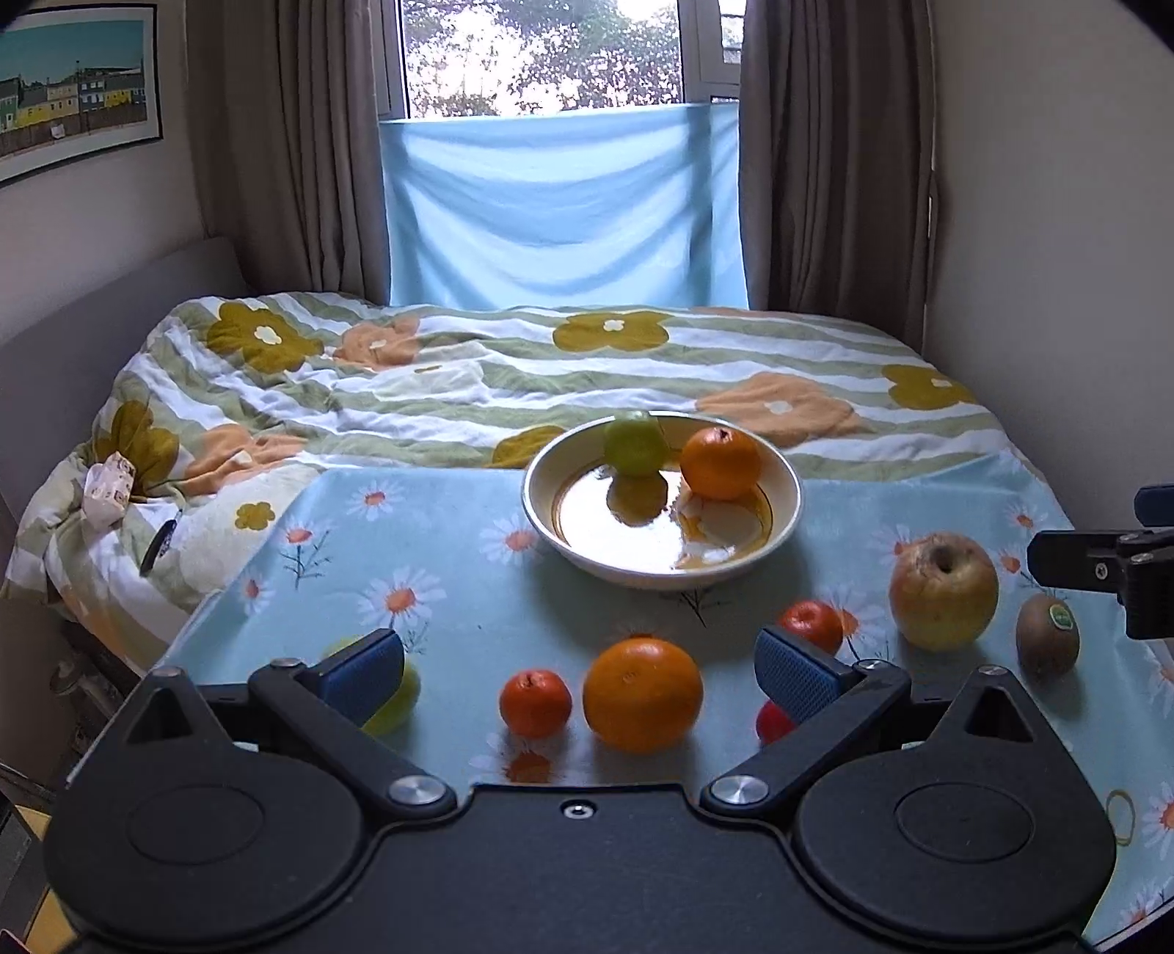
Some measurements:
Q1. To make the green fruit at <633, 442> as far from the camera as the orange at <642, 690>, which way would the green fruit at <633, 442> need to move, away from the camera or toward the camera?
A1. Toward the camera

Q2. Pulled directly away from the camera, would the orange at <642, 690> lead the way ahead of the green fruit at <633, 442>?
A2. No

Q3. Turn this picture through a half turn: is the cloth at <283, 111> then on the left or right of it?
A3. Right

